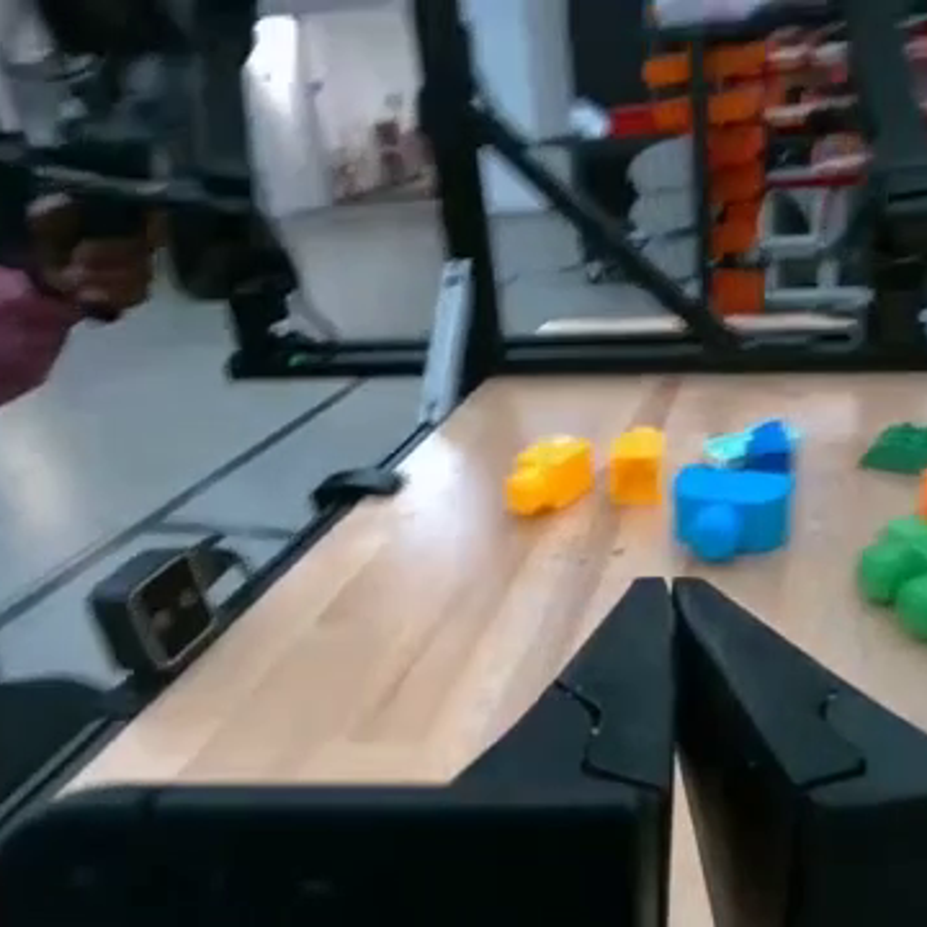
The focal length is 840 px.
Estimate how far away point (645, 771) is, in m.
0.06
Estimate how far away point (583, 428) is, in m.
0.64
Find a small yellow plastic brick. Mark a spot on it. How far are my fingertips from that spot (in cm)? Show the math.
Where the fingertips would meet: pixel (664, 609), depth ≈ 10.9 cm
Small yellow plastic brick: pixel (639, 446), depth ≈ 52.7 cm
Ahead = object depth - fingertip depth = 52.7 - 10.9 = 41.8 cm
Right of the fingertips ≈ 2.5 cm
Down from the fingertips ≈ -3.1 cm
Distance = √(ahead² + right² + down²) = √(41.8² + 2.5² + (-3.1)²) = 42.0 cm
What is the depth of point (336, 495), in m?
0.58
